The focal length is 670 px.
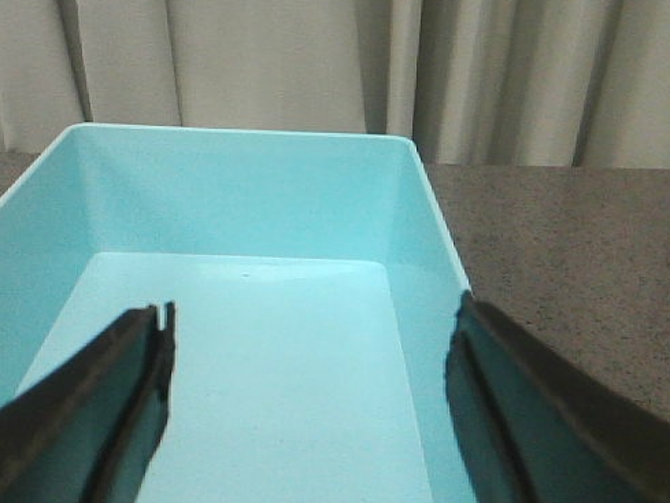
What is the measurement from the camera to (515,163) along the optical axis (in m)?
0.732

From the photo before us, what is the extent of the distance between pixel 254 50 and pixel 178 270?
9.63 inches

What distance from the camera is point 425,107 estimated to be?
69.3 cm

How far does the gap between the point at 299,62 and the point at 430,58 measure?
136 mm

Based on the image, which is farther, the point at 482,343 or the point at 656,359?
the point at 656,359

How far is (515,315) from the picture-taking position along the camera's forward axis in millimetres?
477

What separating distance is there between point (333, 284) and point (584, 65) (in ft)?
1.191

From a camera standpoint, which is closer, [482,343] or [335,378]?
[482,343]

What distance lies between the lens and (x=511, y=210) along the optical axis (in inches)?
24.54

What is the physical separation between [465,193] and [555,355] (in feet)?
1.851

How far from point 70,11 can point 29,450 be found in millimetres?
614

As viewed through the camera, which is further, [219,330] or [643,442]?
[219,330]

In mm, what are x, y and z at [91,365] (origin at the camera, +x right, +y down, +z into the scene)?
(-33, 15, 91)

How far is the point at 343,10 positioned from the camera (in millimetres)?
607

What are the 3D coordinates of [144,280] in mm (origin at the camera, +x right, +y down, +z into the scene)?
(-136, 21, 480)

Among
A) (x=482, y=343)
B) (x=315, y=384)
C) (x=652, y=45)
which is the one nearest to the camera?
(x=482, y=343)

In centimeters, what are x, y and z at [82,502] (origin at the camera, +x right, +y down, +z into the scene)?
(-3.1, 3.1, 8.5)

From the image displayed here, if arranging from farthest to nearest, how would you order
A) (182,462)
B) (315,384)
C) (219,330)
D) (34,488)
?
(219,330) → (315,384) → (182,462) → (34,488)

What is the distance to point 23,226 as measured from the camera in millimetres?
381

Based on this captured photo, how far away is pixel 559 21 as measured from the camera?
644mm

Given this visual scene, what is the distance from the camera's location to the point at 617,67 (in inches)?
26.93

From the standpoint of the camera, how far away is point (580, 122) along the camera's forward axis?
71.0 centimetres

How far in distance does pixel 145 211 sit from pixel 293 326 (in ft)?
0.473
